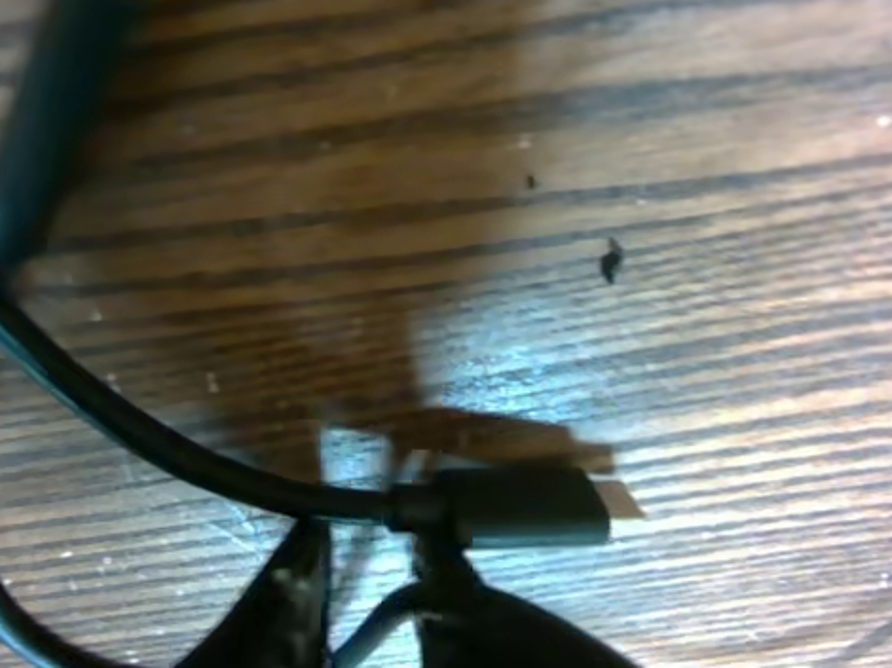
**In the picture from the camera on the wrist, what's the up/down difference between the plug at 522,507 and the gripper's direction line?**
1.3cm up

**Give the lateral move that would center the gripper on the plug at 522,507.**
2.0cm to the right

